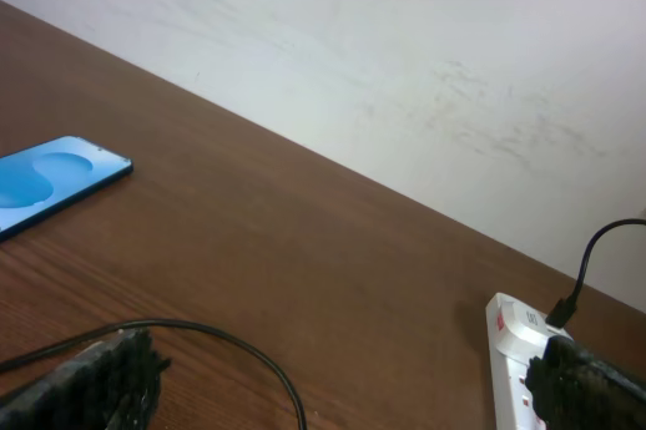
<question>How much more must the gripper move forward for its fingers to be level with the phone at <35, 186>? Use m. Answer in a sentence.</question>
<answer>Along where the gripper points, the separation between its tips and the phone at <35, 186> is 0.232 m.</answer>
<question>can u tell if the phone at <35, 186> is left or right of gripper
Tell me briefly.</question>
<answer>The phone at <35, 186> lies to the gripper's left.</answer>
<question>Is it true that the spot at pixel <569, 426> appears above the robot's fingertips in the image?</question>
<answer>No.</answer>
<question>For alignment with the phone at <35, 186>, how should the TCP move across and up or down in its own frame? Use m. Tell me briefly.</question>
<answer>It's 0.261 m to the left and 0.052 m down.</answer>
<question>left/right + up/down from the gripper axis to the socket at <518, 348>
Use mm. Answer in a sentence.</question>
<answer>It's 145 mm to the right and 190 mm down in the gripper's frame.</answer>
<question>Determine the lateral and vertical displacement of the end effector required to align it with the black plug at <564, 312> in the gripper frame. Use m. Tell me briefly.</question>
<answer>Shift 0.194 m to the right and 0.171 m down.</answer>
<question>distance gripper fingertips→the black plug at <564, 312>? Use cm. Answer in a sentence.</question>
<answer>The separation between the fingertips and the black plug at <564, 312> measures 34.2 cm.</answer>
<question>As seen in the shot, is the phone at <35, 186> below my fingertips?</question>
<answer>No.</answer>
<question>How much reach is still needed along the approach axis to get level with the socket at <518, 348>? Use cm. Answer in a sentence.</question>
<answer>The forward distance from the fingertips along the gripper's pointing direction to the socket at <518, 348> is 19.8 cm.</answer>
